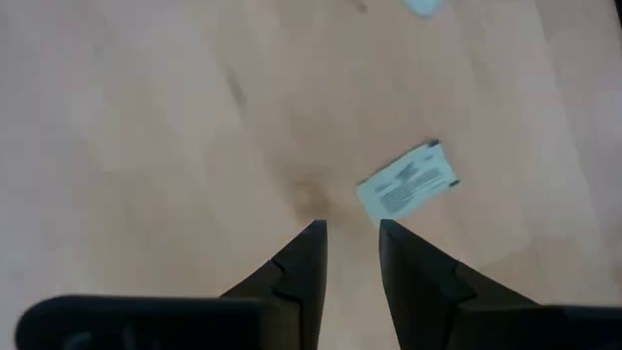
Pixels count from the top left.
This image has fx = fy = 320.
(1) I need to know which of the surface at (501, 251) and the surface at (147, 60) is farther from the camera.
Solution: surface at (501, 251)
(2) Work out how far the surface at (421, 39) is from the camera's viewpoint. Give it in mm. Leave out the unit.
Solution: 196
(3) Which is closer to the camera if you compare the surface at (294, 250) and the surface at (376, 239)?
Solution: surface at (294, 250)
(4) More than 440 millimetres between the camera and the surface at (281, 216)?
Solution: nope
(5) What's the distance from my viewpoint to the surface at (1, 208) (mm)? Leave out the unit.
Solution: 205
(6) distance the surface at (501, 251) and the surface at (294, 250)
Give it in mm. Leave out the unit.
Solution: 202
